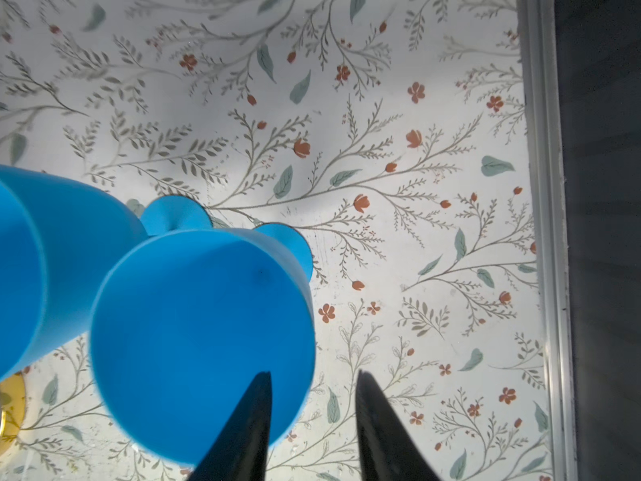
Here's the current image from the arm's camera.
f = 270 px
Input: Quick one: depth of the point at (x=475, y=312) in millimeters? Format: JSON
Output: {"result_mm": 269}
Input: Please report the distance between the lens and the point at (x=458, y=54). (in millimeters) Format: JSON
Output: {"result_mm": 248}
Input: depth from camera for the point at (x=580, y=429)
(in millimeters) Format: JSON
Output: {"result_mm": 328}
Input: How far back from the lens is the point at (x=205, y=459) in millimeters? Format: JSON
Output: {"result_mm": 64}
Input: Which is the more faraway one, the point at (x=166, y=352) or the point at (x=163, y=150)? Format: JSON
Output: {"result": "point at (x=163, y=150)"}
